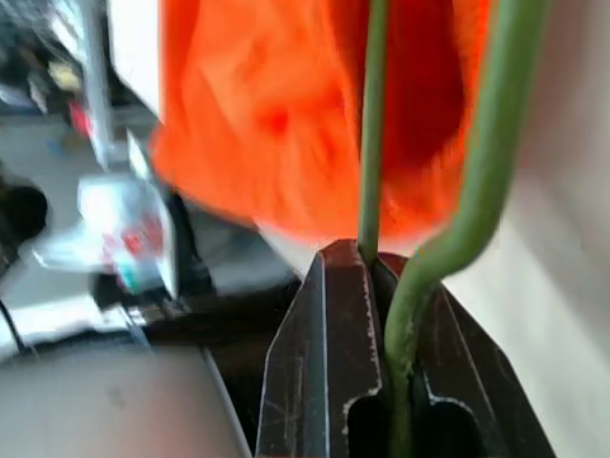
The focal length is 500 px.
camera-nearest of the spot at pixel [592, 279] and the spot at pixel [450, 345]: the spot at pixel [450, 345]
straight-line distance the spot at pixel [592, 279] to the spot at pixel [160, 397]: 279 millimetres
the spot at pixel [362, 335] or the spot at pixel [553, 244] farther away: the spot at pixel [553, 244]
